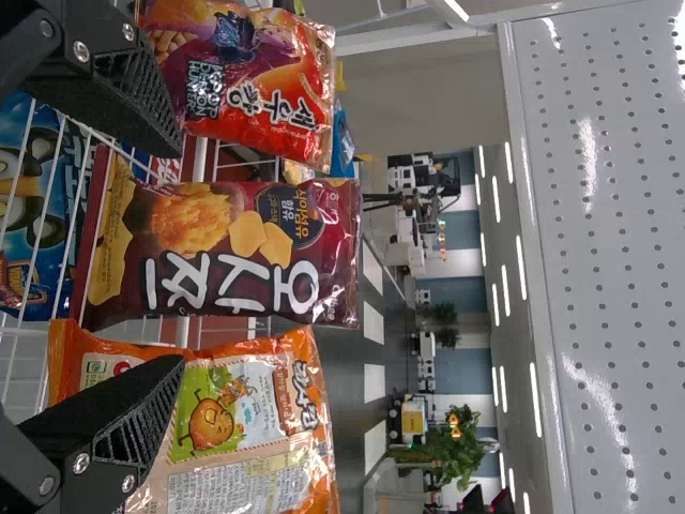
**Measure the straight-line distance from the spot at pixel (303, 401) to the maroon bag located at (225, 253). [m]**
0.142

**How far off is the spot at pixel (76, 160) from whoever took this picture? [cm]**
39.7

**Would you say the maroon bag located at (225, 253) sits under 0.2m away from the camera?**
nope

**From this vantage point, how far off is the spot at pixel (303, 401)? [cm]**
36.0

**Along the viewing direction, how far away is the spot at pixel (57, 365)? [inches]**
11.3

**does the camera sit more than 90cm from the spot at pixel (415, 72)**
yep

